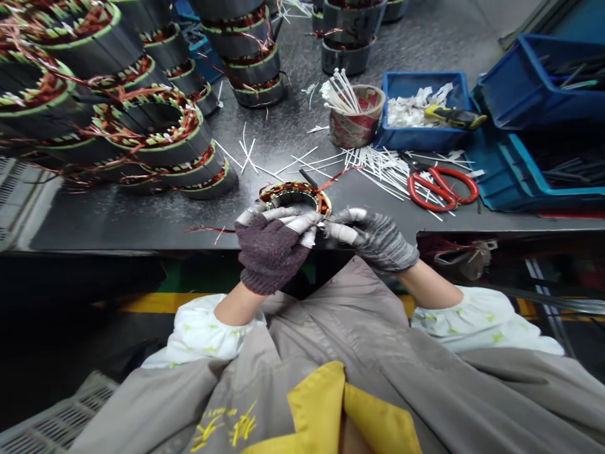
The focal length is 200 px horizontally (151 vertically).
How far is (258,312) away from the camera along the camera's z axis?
329mm

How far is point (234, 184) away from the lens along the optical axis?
383mm

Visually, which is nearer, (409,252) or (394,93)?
(409,252)

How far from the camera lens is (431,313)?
0.952 feet

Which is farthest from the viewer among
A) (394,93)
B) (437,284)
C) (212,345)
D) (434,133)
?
(394,93)

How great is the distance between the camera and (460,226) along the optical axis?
35.2 cm

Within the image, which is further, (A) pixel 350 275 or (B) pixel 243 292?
(A) pixel 350 275

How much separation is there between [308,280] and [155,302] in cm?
96.6

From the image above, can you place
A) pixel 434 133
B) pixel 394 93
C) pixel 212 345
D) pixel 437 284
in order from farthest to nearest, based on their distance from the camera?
pixel 394 93
pixel 434 133
pixel 437 284
pixel 212 345

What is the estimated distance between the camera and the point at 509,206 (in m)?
0.336

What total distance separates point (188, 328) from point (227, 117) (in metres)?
0.557

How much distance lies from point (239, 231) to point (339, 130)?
0.305 m

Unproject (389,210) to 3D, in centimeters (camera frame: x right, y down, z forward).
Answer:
(15.3, -3.9, 36.2)

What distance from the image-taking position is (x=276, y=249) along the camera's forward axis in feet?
0.723

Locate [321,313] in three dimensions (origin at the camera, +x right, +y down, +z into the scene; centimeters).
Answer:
(3.1, 19.1, 33.4)

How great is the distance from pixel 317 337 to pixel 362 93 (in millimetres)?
520

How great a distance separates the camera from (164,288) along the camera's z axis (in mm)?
1051

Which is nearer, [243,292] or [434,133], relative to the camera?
[243,292]

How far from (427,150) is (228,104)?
47.1 cm

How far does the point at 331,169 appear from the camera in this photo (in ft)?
1.309

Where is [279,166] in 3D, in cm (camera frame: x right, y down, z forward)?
(-4.8, -16.0, 40.2)

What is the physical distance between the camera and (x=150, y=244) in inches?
13.92

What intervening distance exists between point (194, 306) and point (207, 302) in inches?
0.79
